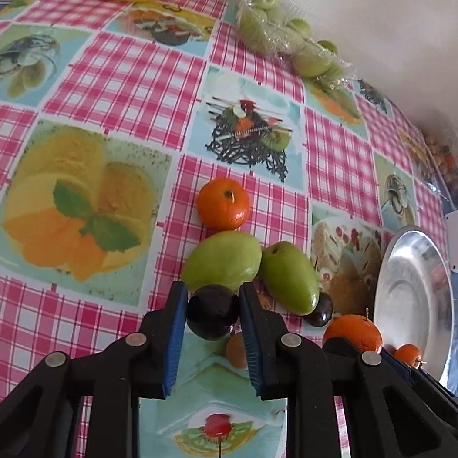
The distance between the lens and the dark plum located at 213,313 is 113 millimetres.
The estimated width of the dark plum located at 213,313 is 23 millimetres.
